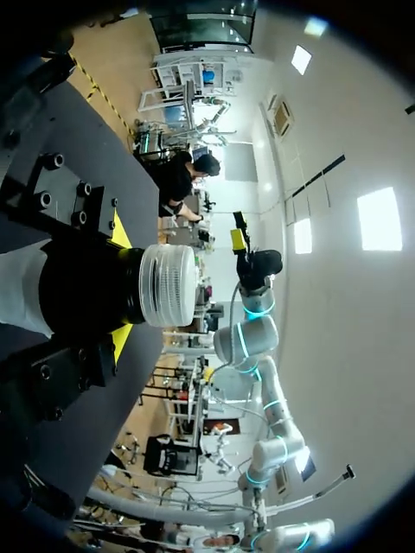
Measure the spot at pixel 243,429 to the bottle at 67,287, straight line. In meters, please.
The straight-line distance between the spot at pixel 243,429 and the bottle at 67,287 is 6.50 meters.
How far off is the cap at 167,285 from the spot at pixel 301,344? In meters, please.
The estimated distance from the cap at 167,285 to the spot at pixel 301,344 is 3.19 meters.
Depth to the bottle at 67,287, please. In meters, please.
The bottle at 67,287 is at a depth of 0.08 meters.
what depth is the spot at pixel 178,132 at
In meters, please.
From the lens, the spot at pixel 178,132 is about 2.16 meters away.
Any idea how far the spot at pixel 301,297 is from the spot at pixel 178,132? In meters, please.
The vector from the spot at pixel 301,297 to the spot at pixel 178,132 has a length of 3.38 meters.
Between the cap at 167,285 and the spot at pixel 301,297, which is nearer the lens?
Between the spot at pixel 301,297 and the cap at 167,285, the lens is nearest to the cap at 167,285.
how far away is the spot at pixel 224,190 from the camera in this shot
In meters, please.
The image puts the spot at pixel 224,190 at a depth of 4.43 meters.
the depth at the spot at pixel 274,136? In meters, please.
Along the camera's viewing axis, the spot at pixel 274,136 is 3.15 meters out.
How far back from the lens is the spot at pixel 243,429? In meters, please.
The spot at pixel 243,429 lies at roughly 4.36 meters from the camera.
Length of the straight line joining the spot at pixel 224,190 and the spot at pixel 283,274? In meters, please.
distance from the spot at pixel 224,190 to the spot at pixel 283,274 is roughly 2.75 meters
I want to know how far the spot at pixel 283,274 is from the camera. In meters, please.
From the lens, the spot at pixel 283,274 is about 3.30 meters away.
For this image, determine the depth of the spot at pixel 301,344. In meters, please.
The camera sees the spot at pixel 301,344 at a depth of 2.60 meters.
